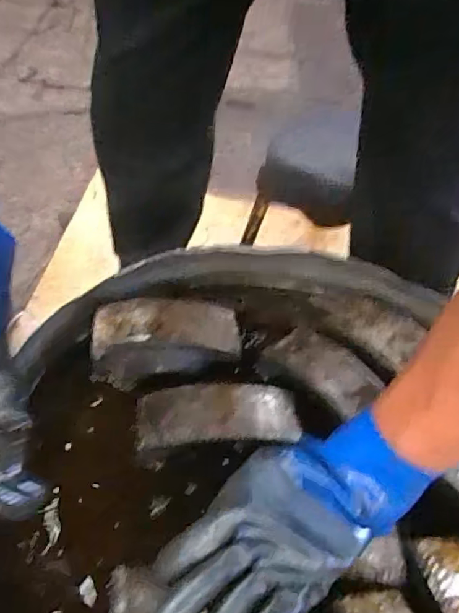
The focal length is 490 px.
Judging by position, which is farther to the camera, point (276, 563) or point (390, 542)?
point (390, 542)

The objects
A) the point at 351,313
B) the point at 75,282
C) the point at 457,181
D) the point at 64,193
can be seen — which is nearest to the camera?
the point at 351,313

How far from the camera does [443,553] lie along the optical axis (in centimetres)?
42.4

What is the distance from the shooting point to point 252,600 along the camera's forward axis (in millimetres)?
348

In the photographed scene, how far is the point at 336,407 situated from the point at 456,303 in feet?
0.749

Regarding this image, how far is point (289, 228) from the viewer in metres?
1.359

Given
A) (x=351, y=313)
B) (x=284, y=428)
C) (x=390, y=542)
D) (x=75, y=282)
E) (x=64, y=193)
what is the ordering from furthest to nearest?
(x=64, y=193) → (x=75, y=282) → (x=351, y=313) → (x=284, y=428) → (x=390, y=542)

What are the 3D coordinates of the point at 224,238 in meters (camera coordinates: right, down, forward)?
(-0.019, -0.181, 1.360)

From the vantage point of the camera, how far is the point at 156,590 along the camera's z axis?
353mm

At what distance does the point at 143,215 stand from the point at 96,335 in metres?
0.356

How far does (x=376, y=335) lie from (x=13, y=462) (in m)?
0.400

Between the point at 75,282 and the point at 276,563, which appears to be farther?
the point at 75,282

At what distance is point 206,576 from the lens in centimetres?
35.2

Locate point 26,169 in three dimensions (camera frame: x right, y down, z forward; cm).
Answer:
(-59.2, -39.5, 140.0)

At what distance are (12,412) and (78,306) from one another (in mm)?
260

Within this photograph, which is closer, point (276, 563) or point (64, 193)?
point (276, 563)

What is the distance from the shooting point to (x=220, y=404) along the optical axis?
0.473m

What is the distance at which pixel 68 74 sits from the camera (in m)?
1.815

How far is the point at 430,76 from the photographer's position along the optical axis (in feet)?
2.034

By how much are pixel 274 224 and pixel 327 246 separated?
0.508 feet

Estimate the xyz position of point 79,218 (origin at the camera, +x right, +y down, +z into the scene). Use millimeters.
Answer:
(-395, -228, 1268)

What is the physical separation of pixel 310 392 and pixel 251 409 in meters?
0.070

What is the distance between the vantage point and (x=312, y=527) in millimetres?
367
